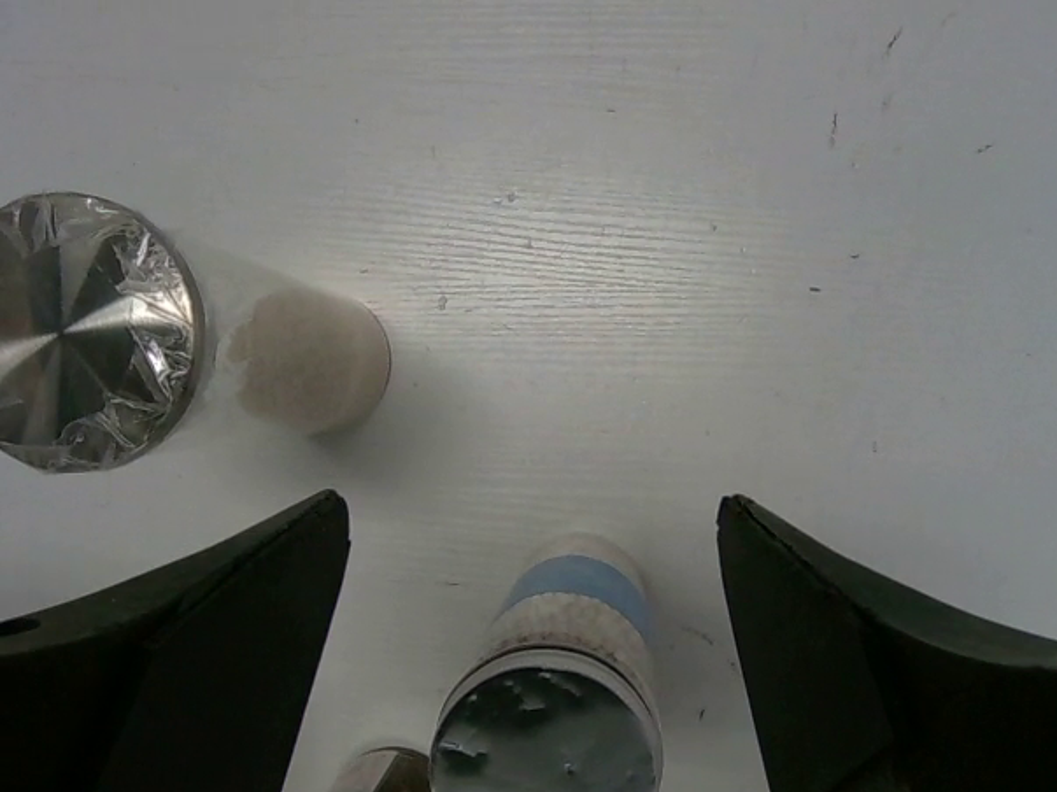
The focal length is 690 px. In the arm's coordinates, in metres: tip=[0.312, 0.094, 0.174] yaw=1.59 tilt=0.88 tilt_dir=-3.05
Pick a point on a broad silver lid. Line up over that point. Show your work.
Broad silver lid: pixel (99, 297)
Spot straight below the gripper: (580, 462)
Error right in the image ≈ -0.105 m
Error up in the image ≈ 0.048 m
Image right, in the arm's axes = (cos(yaw), sin(yaw)) = (cos(1.59), sin(1.59)) = (-0.019, 1.000)
Image up, in the arm's axes = (-sin(yaw), cos(yaw)) = (-1.000, -0.019)
Move = error right * image right + error up * image up = -0.105 * (-0.019, 1.000) + 0.048 * (-1.000, -0.019) = (-0.046, -0.106) m
Target = tip + move = (0.312, 0.094) + (-0.046, -0.106) = (0.266, -0.012) m
Distance to move = sqrt((-0.046)^2 + (-0.106)^2) = 0.116 m
Lined up before moving (within 0.02 m)? 0.116 >= 0.02, so no
